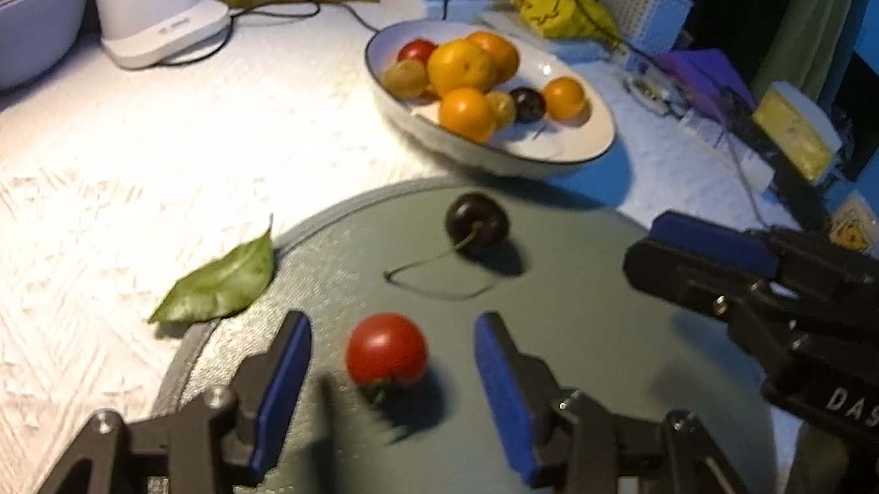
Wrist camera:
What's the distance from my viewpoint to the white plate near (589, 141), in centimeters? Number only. 24.4
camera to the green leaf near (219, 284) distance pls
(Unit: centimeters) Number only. 14.5
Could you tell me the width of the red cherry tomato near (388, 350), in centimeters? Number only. 2.7
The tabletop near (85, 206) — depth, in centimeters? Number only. 15.7
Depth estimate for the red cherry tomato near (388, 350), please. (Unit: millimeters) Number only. 118
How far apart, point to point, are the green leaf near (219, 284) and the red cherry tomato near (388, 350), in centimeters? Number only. 7.3
